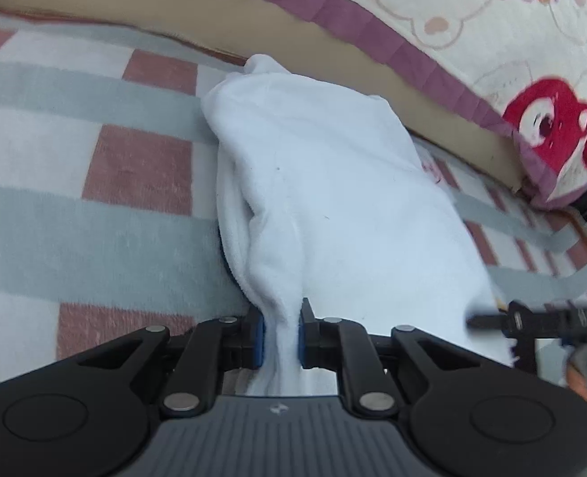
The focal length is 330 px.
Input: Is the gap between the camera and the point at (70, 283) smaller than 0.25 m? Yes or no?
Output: yes
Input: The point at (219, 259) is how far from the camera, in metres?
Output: 0.182 m
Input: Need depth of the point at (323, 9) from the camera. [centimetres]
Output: 30.9 cm
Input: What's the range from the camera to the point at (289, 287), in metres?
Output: 0.136 m
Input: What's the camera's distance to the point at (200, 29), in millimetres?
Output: 304 mm
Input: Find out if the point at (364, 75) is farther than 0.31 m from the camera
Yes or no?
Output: yes
